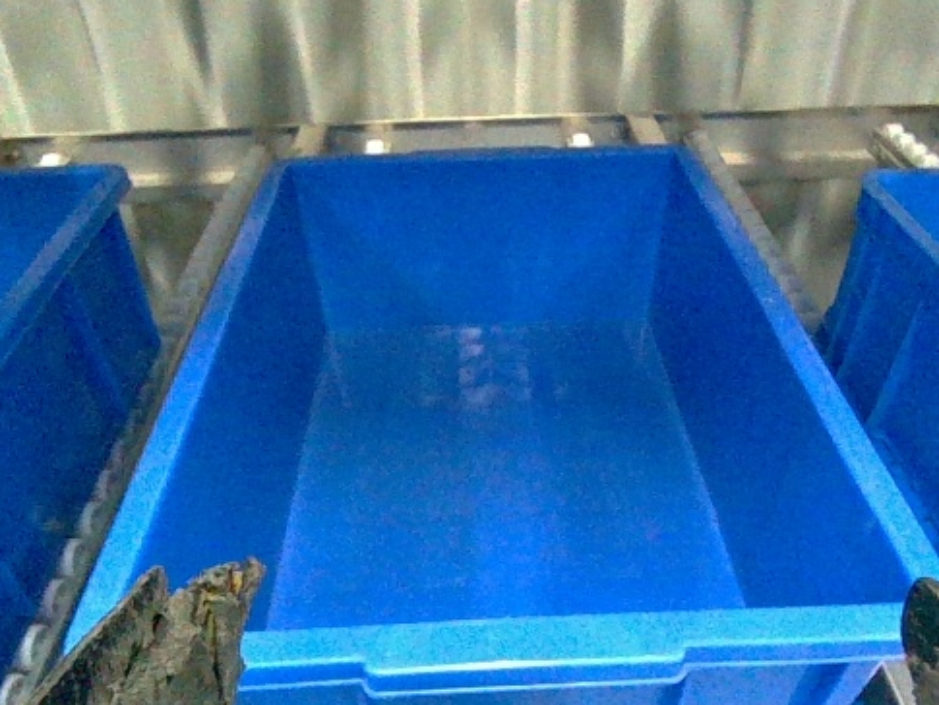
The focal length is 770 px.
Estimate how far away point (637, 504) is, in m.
0.586
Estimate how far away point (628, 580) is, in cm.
53.3
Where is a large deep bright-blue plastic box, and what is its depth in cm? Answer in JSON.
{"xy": [574, 516], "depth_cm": 57.9}
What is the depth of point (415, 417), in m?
0.668
